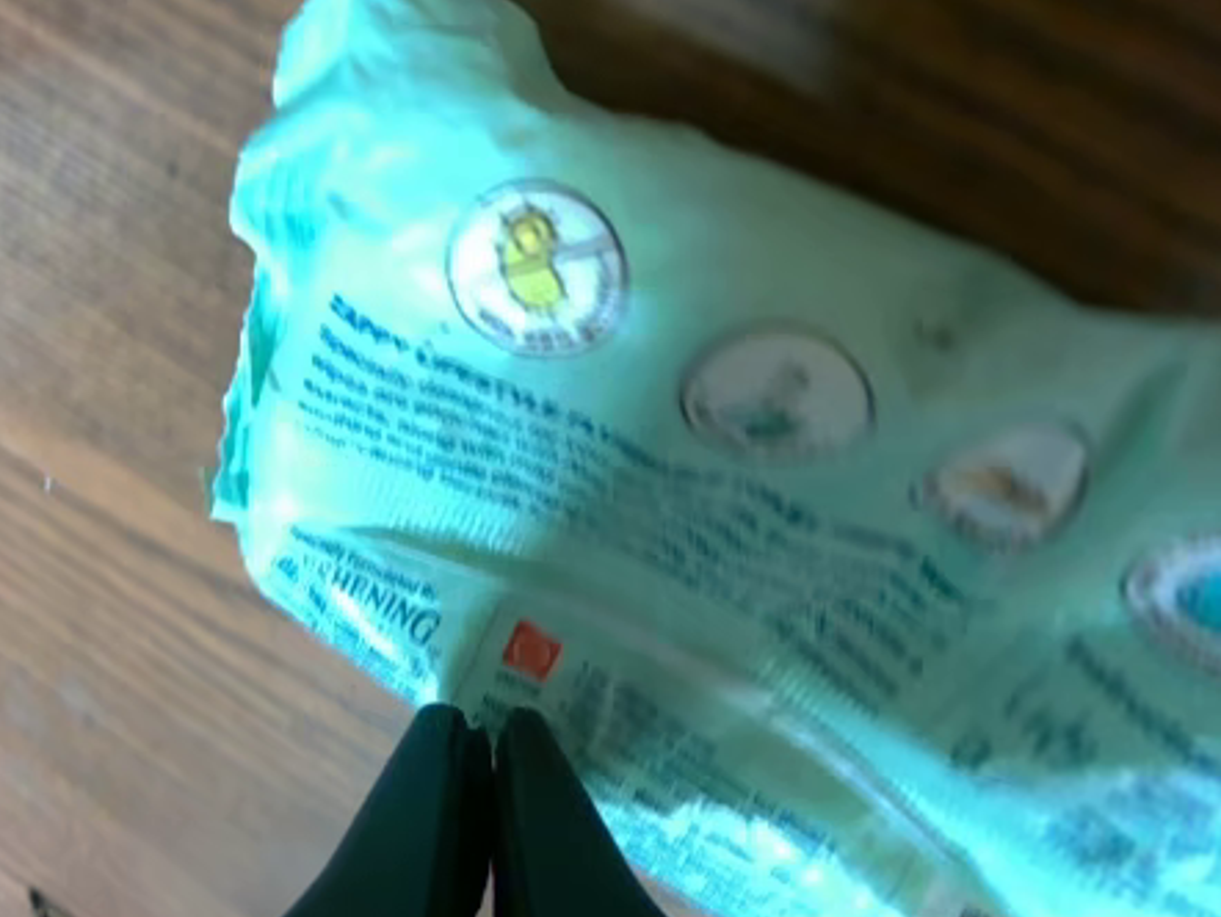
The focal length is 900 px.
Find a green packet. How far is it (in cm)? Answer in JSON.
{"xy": [697, 473], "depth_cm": 7.3}
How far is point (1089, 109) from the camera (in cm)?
7.1
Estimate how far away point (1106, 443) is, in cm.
6.5
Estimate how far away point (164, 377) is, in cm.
13.5
